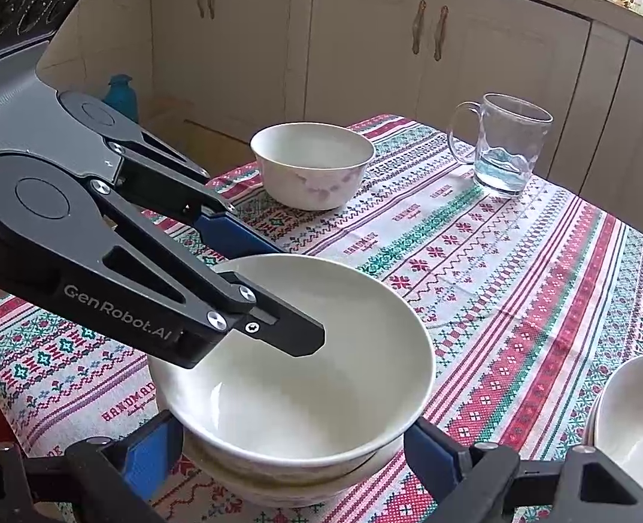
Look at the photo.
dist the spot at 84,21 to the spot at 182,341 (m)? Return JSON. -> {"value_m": 1.798}
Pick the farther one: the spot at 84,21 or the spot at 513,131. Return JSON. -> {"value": "spot at 84,21"}
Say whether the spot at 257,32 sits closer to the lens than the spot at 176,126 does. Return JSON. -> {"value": true}
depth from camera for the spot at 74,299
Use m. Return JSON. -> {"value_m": 0.101}
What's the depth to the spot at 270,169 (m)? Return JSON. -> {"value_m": 0.366}
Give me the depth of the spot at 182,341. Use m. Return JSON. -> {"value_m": 0.123}
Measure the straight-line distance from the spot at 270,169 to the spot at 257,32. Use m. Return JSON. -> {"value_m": 1.181}
